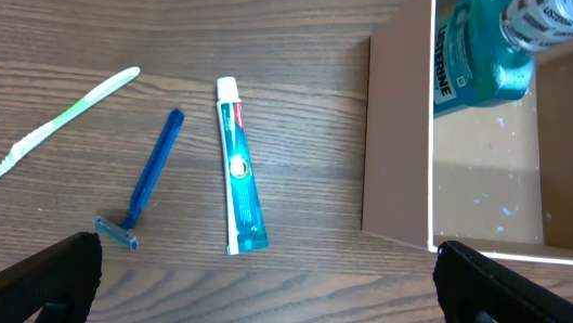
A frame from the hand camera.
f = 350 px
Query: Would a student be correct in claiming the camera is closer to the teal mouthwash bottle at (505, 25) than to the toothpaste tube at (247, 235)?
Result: yes
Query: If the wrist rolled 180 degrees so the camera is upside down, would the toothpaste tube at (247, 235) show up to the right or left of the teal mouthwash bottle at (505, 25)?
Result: right
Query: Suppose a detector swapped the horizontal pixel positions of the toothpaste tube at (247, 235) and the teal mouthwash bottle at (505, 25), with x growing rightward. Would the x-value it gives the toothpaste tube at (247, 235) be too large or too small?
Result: too large
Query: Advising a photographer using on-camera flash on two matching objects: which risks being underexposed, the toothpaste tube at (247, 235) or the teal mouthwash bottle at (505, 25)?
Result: the toothpaste tube
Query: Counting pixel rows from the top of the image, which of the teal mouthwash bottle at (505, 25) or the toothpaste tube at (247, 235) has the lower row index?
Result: the teal mouthwash bottle
